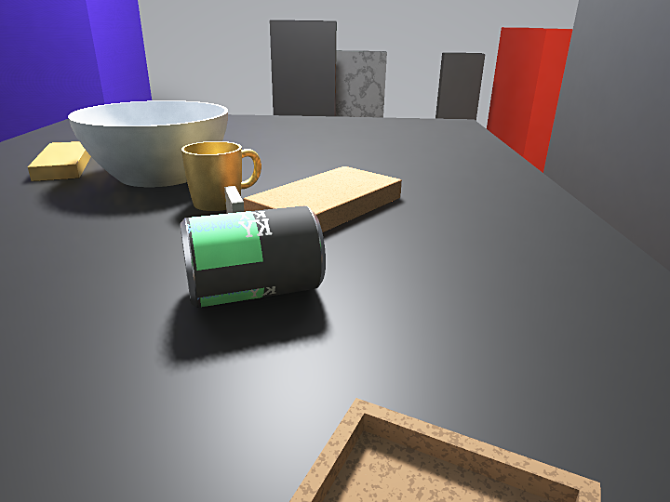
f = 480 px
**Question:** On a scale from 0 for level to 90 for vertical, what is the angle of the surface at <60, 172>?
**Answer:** 90 deg

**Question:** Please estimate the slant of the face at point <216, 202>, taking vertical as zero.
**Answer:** 9 deg

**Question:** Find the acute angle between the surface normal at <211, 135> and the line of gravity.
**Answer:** 73 deg

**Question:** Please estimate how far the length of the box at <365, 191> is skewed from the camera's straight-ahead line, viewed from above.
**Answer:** 39 deg

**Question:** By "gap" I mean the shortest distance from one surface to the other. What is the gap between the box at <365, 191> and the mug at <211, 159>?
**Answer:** 3.5 centimeters

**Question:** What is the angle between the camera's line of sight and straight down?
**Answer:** 65 deg

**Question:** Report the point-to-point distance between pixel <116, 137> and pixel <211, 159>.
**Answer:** 14.1 centimeters

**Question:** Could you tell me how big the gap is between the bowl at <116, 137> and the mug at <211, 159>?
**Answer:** 2.4 centimeters

